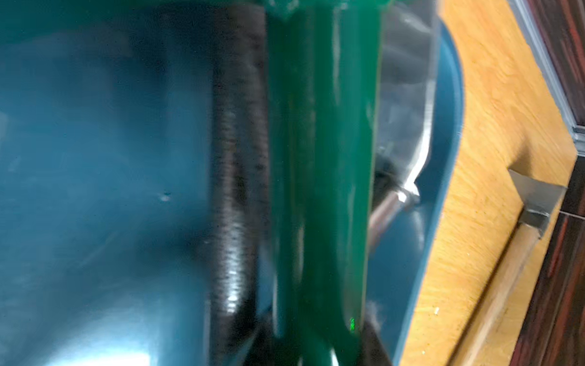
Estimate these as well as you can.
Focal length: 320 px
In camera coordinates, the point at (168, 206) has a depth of 15.6 cm.
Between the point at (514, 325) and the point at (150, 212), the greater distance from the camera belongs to the point at (514, 325).
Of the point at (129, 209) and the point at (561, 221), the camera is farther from the point at (561, 221).
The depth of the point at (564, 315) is 58.9 cm.
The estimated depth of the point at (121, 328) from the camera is 15.9 cm.
